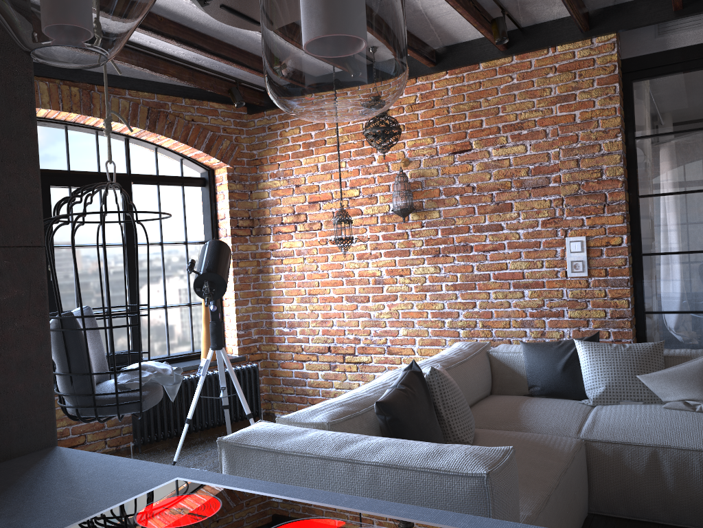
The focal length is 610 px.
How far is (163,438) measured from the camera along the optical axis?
4439mm

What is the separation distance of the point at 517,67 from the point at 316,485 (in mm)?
3187

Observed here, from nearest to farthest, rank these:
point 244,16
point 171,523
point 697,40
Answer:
point 171,523
point 244,16
point 697,40

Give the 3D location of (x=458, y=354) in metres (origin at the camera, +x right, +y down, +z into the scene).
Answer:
(0.65, 0.53, 3.73)

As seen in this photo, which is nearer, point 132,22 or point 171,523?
point 171,523

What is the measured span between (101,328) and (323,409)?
108 centimetres

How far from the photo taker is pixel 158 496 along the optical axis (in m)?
1.13

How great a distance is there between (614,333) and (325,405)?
7.20 ft

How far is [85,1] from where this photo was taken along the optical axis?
104cm

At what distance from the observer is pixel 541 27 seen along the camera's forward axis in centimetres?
395

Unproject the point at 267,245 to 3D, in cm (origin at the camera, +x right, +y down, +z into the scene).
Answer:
(-72, -19, 521)

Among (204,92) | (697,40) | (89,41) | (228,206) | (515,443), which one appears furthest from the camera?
(228,206)

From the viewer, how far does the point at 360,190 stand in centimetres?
473

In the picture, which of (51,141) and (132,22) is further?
(51,141)

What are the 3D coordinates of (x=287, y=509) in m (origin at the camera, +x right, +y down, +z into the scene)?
(-0.11, 0.41, 1.03)

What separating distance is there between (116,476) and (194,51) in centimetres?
308

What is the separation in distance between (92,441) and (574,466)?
329 centimetres

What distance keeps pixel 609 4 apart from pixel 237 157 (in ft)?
9.89

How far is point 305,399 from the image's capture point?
5.07 meters

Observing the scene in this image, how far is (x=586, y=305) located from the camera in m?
3.92

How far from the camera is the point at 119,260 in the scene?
131 ft

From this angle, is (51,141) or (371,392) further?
(51,141)

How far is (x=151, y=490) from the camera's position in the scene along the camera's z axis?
3.82 ft
